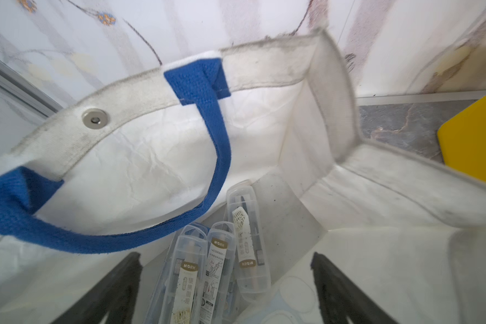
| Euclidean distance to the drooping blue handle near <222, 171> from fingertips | 11.6 centimetres |
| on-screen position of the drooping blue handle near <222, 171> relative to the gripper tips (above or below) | above |
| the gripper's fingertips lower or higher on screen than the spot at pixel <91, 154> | lower |
